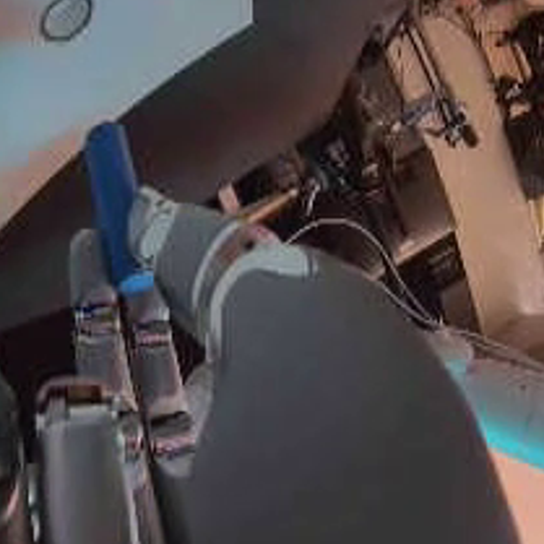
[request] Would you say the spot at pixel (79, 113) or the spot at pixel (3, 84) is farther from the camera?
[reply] the spot at pixel (79, 113)
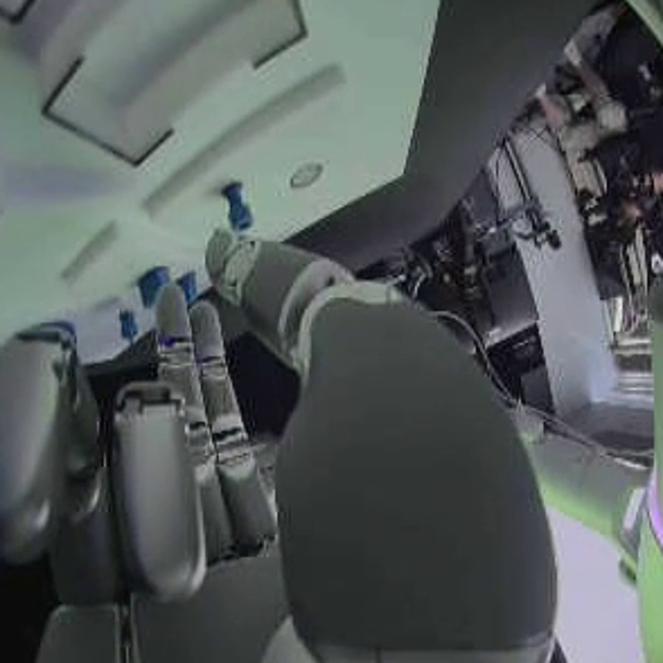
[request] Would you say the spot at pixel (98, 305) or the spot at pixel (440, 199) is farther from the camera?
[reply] the spot at pixel (440, 199)
